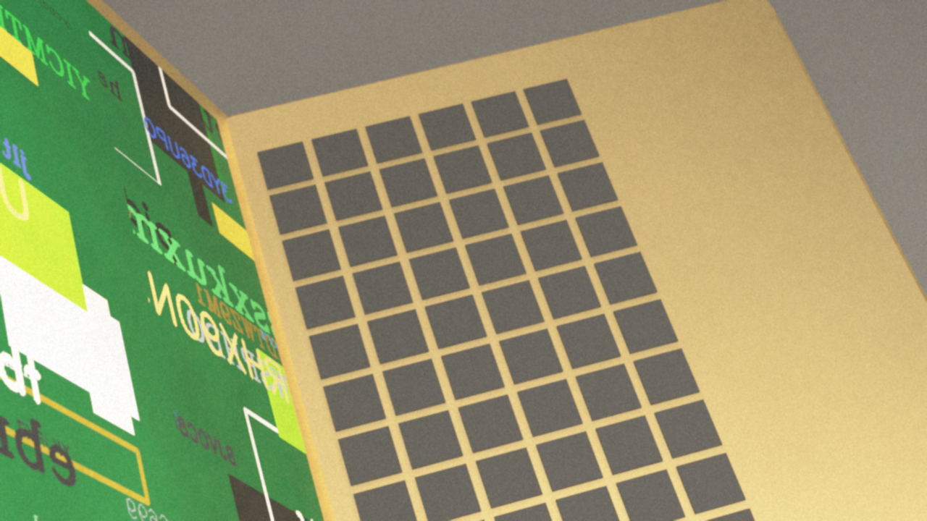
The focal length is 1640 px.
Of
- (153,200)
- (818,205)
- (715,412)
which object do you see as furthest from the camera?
(818,205)

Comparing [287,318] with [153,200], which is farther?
[287,318]

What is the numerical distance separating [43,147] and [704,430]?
0.21m

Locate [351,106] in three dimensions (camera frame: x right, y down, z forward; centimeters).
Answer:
(-3.9, -5.3, 57.0)

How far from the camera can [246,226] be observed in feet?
1.75

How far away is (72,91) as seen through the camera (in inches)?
17.76

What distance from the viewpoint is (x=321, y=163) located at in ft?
1.82

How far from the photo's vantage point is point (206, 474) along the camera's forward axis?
415mm

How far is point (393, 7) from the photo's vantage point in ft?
2.00

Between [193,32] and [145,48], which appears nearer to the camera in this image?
[145,48]

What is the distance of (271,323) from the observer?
0.51 metres

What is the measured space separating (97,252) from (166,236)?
49 mm

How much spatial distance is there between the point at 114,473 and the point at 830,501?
8.72 inches

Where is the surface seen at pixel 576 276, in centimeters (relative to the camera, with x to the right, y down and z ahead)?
(3.6, 0.5, 52.9)

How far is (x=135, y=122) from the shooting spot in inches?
19.05

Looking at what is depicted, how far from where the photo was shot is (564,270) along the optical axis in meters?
0.53

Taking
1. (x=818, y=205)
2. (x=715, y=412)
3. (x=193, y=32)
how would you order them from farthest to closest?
(x=193, y=32)
(x=818, y=205)
(x=715, y=412)

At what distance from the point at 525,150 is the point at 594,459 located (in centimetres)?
11.8

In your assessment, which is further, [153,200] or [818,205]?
[818,205]

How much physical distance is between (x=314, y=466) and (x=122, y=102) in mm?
122

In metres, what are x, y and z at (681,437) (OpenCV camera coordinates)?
(0.066, 0.054, 0.497)

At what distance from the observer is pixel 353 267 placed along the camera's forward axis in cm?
53.3

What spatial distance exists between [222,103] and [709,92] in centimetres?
17.2
